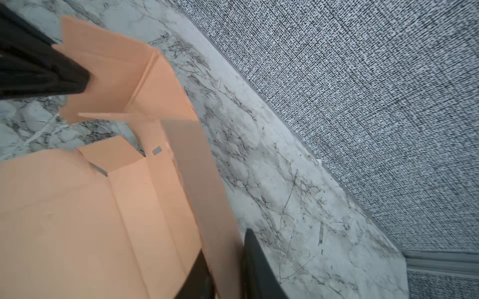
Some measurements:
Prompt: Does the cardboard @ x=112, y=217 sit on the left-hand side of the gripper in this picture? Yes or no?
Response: Yes.

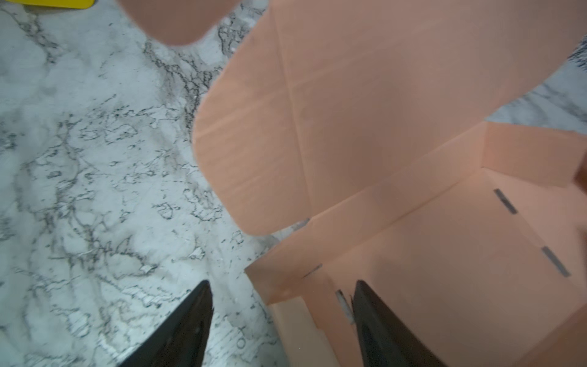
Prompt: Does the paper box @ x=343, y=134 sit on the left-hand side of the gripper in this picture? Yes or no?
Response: No.

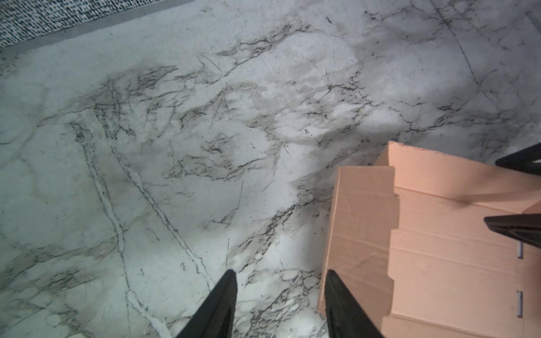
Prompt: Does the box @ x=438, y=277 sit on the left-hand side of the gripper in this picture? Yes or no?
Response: No.

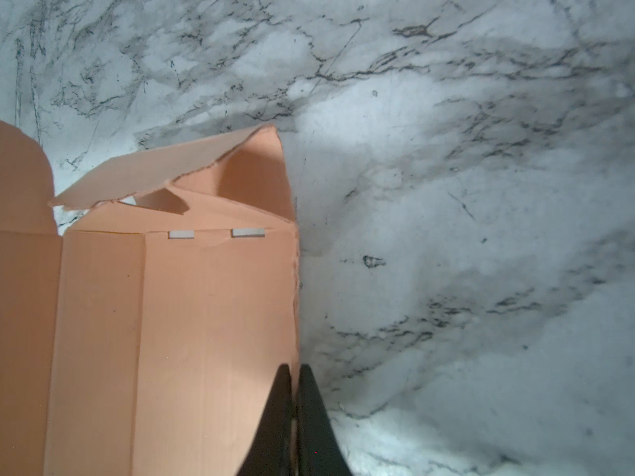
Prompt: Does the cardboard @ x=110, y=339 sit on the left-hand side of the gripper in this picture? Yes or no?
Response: Yes.

